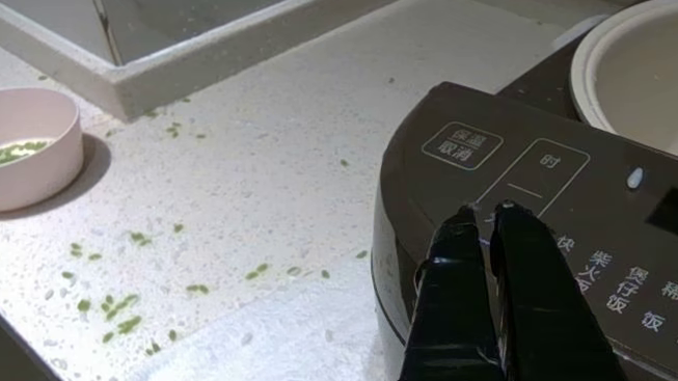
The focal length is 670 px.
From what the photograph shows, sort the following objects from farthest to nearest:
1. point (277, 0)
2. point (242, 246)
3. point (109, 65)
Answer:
1. point (277, 0)
2. point (109, 65)
3. point (242, 246)

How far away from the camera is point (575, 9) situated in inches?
27.86

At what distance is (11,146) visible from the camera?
607 millimetres

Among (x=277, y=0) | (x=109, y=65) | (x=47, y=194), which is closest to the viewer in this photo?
(x=47, y=194)

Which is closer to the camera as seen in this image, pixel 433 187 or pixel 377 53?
pixel 433 187

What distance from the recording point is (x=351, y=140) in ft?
1.91

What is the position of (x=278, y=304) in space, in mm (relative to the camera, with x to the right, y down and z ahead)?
(-36, 73, 427)

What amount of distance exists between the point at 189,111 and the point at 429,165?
47.3 centimetres

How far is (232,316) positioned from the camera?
425 millimetres

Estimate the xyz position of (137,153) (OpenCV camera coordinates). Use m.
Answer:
(-0.163, -0.028, 0.593)

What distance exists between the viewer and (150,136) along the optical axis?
61.2 centimetres

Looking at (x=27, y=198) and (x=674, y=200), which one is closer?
(x=674, y=200)

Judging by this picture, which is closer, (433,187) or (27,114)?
(433,187)

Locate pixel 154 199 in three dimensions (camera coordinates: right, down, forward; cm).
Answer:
(-13.7, 1.0, 54.0)

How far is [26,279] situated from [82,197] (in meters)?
0.09

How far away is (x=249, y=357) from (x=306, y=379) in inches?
1.55

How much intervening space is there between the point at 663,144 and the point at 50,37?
0.56 m

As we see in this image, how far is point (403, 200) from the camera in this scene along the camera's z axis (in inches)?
7.55

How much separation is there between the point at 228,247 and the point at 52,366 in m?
0.13

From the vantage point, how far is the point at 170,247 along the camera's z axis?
1.616 ft

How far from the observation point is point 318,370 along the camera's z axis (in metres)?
0.38

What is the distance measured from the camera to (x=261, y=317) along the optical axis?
420 mm

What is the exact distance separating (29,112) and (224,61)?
17.4 cm
